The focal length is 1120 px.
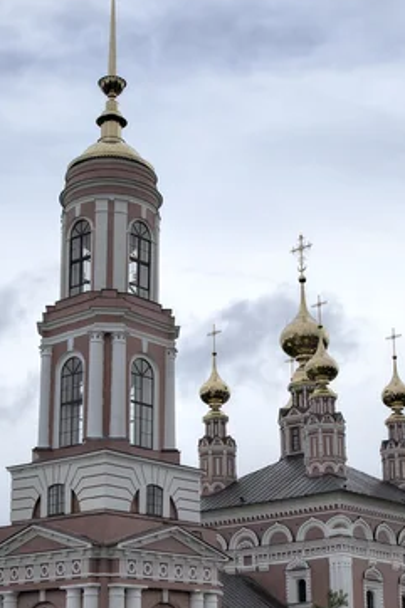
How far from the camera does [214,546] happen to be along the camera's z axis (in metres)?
35.1

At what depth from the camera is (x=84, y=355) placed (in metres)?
35.9

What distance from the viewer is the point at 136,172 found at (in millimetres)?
38097

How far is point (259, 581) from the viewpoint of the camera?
4579 centimetres

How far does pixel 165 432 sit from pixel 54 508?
4.34 meters

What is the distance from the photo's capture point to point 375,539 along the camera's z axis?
45602 millimetres

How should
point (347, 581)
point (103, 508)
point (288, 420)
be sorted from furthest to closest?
point (288, 420)
point (347, 581)
point (103, 508)

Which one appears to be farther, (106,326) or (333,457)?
(333,457)

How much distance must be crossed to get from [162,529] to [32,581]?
4.24 metres

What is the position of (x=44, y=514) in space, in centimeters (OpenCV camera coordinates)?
(-499, 666, 3503)

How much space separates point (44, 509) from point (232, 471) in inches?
714

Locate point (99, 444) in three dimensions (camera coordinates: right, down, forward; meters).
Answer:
(-3.14, 4.30, 34.08)

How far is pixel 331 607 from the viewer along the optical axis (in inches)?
975

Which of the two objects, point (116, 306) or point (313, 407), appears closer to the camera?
point (116, 306)

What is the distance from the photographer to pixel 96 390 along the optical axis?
3465cm

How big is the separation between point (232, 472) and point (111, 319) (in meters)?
18.5

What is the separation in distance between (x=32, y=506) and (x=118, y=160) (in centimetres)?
1184

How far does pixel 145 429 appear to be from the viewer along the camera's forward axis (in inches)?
1418

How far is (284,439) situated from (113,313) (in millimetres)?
19733

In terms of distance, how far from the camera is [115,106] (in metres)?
40.2

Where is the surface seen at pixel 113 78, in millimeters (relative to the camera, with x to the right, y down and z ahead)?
(-3176, -8050, 40491)

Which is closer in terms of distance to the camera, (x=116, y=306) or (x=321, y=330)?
(x=116, y=306)

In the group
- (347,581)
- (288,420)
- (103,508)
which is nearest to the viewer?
(103,508)
